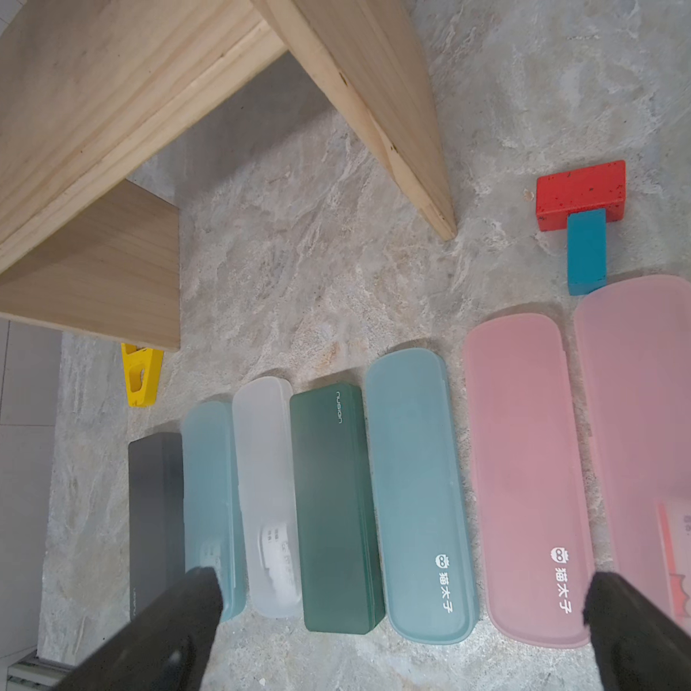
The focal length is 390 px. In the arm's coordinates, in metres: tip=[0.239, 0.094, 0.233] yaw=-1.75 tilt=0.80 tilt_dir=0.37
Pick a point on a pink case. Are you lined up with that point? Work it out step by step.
Pink case: pixel (527, 466)
Spot straight below the gripper: (546, 491)
Error right in the picture ≈ -0.013 m
Error up in the picture ≈ 0.016 m
Picture right, in the arm's axes = (cos(yaw), sin(yaw)) = (cos(-1.75), sin(-1.75)) = (-0.178, -0.984)
Picture up, in the arm's axes = (-sin(yaw), cos(yaw)) = (0.984, -0.178)
Move = error right × picture right + error up × picture up = -0.013 × (-0.178, -0.984) + 0.016 × (0.984, -0.178) = (0.018, 0.010) m
Goal = tip + move = (0.239, 0.094) + (0.018, 0.010) = (0.257, 0.104) m
Distance to move = √(0.018² + 0.010²) = 0.021 m
Lined up (within 0.02 m)? 0.021 ≥ 0.02, so no
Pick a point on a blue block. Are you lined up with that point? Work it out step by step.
Blue block: pixel (588, 221)
Spot straight below the gripper: (546, 491)
Error right in the picture ≈ 0.043 m
Error up in the picture ≈ 0.178 m
Picture right, in the arm's axes = (cos(yaw), sin(yaw)) = (cos(-1.75), sin(-1.75)) = (-0.178, -0.984)
Picture up, in the arm's axes = (-sin(yaw), cos(yaw)) = (0.984, -0.178)
Move = error right × picture right + error up × picture up = 0.043 × (-0.178, -0.984) + 0.178 × (0.984, -0.178) = (0.167, -0.074) m
Goal = tip + move = (0.239, 0.094) + (0.167, -0.074) = (0.406, 0.020) m
Distance to move = √(0.167² + (-0.074)²) = 0.183 m
Lined up (within 0.02 m)? 0.183 ≥ 0.02, so no
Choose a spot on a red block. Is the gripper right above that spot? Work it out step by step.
Red block: pixel (588, 188)
Spot straight below the gripper: (546, 491)
Error right in the picture ≈ 0.045 m
Error up in the picture ≈ 0.199 m
Picture right, in the arm's axes = (cos(yaw), sin(yaw)) = (cos(-1.75), sin(-1.75)) = (-0.178, -0.984)
Picture up, in the arm's axes = (-sin(yaw), cos(yaw)) = (0.984, -0.178)
Move = error right × picture right + error up × picture up = 0.045 × (-0.178, -0.984) + 0.199 × (0.984, -0.178) = (0.188, -0.080) m
Goal = tip + move = (0.239, 0.094) + (0.188, -0.080) = (0.427, 0.014) m
Distance to move = √(0.188² + (-0.080)²) = 0.204 m
Lined up (within 0.02 m)? 0.204 ≥ 0.02, so no
